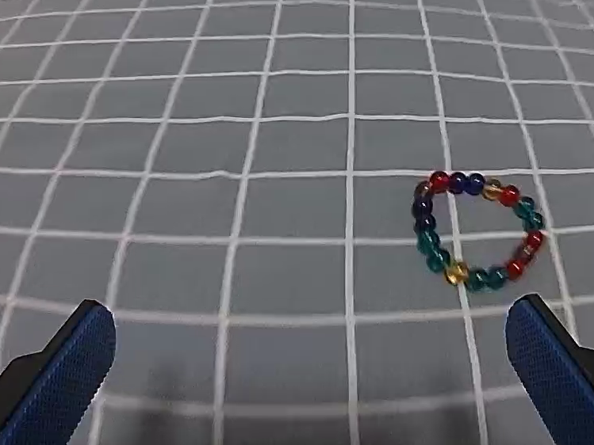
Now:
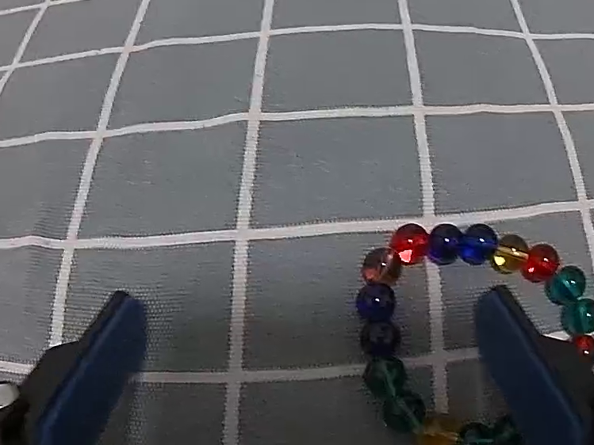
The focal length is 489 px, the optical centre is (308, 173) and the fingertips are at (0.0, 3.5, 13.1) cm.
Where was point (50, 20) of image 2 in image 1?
[203, 50]
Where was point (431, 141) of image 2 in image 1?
[449, 137]
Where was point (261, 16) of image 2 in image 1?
[348, 63]
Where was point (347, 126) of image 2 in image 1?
[401, 126]
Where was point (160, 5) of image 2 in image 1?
[281, 51]
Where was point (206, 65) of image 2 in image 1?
[317, 87]
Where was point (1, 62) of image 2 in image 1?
[170, 72]
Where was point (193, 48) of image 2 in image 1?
[308, 76]
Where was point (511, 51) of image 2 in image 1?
[497, 89]
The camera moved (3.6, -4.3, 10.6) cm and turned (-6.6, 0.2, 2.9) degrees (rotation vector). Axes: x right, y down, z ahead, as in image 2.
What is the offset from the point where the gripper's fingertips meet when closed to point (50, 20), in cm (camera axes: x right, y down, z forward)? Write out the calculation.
In image 1: (203, 50)
Lens distortion: too large to triangulate
Depth ≈ 17.3 cm
Right of the camera ≈ -10.6 cm
Down from the camera ≈ -6.2 cm
From the fingertips = (right, down, depth) - fingertips = (-10.6, -6.2, 17.3) - (0.0, 3.5, 13.1) = (-10.6, -9.7, 4.2) cm
Is that point where the fingertips would close? no
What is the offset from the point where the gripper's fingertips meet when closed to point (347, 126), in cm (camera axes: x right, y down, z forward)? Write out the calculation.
In image 1: (401, 126)
Lens distortion: small
Without the rotation = (401, 126) rotated by (6.6, -0.2, -2.9) degrees = (397, 64)
Shift in y = 64 - 126 = -62 px
Pixels from centre = 64 - 173 = -109 px
Depth = (focal length * move down - pixels from centre * move ahead) / shift = (489 * (-4.3) - (-109) * 10.6) / (-62) = (-2102.7 - (-1155.4)) / (-62) = -947.3 / (-62) = 15.3 cm
Right of the camera = (x - centre x) * depth / focal length = (347 - 308) * 15.3 / 489 = 1.2 cm
Down from the camera = (y - centre y) * depth / focal length = (126 - 173) * 15.3 / 489 = -1.5 cm
From the fingertips = (right, down, depth) - fingertips = (1.2, -1.5, 15.3) - (0.0, 3.5, 13.1) = (1.2, -5.0, 2.2) cm
Is that point where the fingertips would close? no
